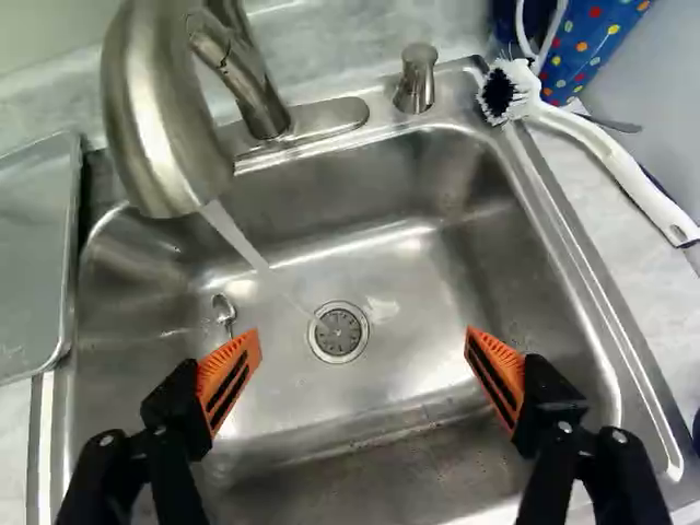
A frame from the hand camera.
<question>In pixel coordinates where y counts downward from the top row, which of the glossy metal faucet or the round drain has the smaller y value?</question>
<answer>The glossy metal faucet.</answer>
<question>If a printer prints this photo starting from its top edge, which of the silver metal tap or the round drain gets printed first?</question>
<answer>The silver metal tap.</answer>
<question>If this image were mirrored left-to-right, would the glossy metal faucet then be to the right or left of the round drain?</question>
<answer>Right.</answer>
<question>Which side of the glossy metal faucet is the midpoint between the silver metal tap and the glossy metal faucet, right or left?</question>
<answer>Right.</answer>
